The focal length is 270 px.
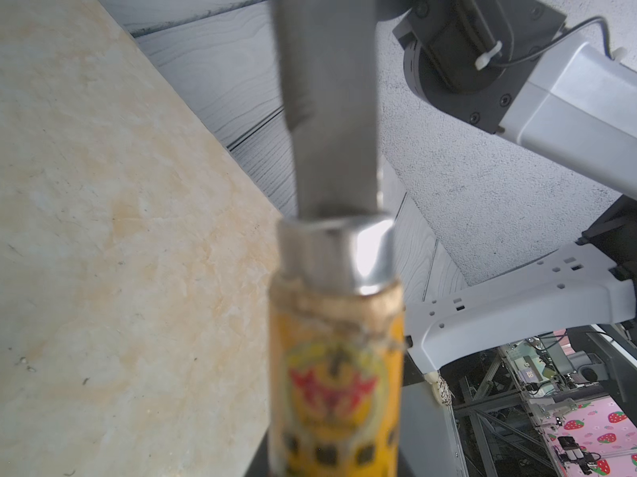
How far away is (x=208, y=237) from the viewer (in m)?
0.347

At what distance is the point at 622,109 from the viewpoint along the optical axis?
186 millimetres

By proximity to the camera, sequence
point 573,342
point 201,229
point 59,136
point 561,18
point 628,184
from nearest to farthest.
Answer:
1. point 561,18
2. point 628,184
3. point 59,136
4. point 201,229
5. point 573,342

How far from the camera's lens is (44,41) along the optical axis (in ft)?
0.977

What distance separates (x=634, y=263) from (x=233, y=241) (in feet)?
1.356

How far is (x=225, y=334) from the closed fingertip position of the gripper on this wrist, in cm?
23.5

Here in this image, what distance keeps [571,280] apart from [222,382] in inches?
13.31

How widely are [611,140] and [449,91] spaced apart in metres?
0.120

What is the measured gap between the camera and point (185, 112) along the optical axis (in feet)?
1.441

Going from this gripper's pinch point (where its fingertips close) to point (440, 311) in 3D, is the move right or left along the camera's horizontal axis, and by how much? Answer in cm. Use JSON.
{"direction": "right", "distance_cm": 12.9}

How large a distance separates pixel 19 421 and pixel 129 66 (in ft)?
1.346

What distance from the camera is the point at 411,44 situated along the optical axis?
20.0 cm

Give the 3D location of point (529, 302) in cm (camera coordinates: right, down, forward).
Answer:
(19.1, 5.4, 23.8)

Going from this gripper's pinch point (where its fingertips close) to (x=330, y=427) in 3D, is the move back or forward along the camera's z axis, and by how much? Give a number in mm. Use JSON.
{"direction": "back", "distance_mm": 42}

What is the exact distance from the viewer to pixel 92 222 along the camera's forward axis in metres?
0.244

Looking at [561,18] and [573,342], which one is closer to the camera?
[561,18]

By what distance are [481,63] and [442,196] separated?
0.384 meters

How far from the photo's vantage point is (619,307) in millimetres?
216

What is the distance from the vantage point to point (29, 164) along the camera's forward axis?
228 millimetres

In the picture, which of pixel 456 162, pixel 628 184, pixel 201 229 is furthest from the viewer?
pixel 456 162

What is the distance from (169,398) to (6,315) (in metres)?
0.122

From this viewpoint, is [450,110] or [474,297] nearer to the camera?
[450,110]

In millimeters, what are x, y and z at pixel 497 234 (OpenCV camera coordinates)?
(370, -8, 552)

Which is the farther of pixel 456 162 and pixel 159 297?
pixel 456 162

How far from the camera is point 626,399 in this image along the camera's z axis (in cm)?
49.7

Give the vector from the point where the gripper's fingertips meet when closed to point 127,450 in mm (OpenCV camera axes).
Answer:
(-139, 88, 93)

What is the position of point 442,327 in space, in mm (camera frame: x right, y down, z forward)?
(128, 86, 269)
